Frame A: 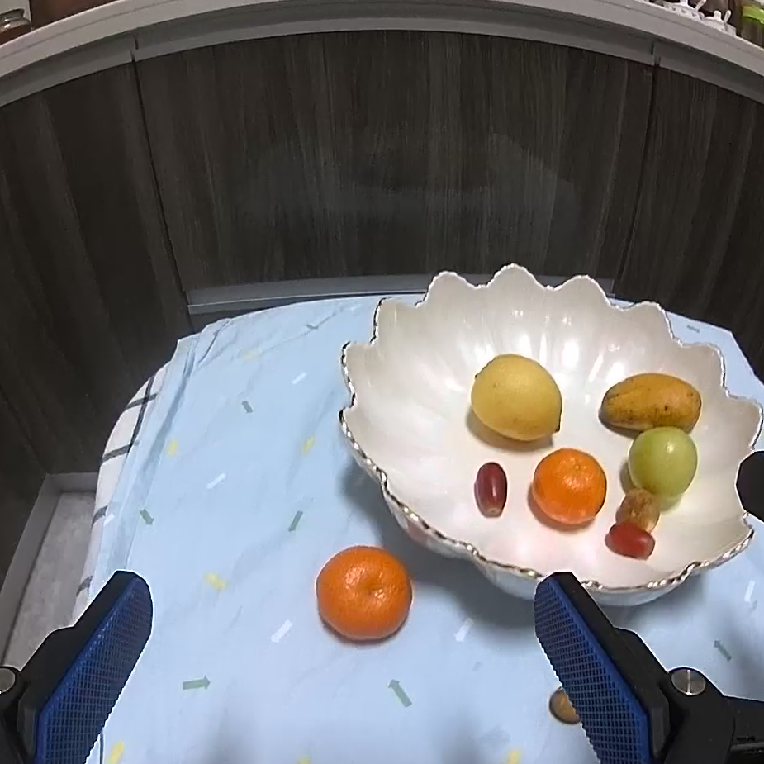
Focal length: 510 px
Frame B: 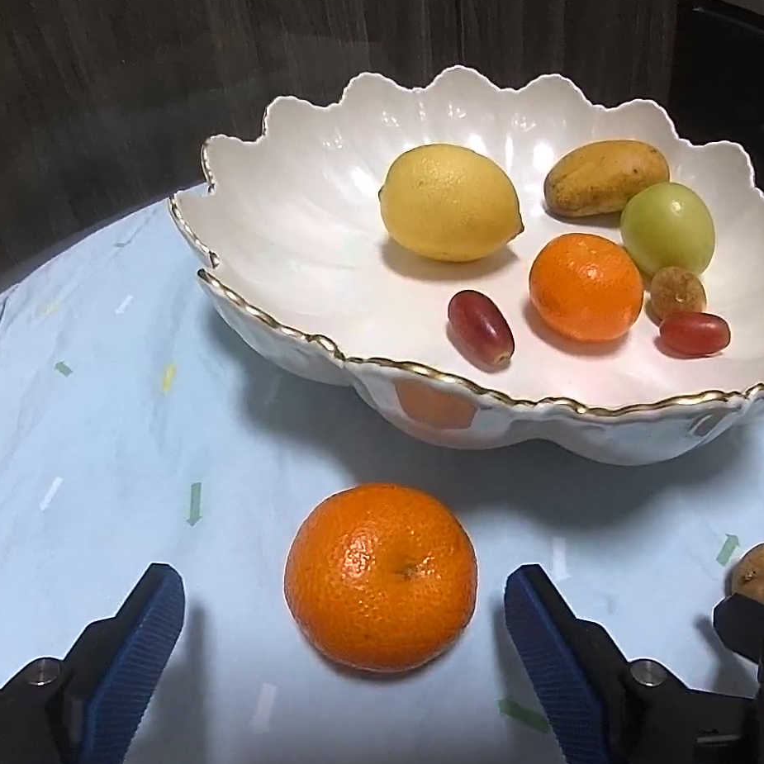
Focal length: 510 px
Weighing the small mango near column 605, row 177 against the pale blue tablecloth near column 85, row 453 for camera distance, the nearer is the pale blue tablecloth.
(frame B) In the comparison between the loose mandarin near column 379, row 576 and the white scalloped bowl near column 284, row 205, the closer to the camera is the loose mandarin.
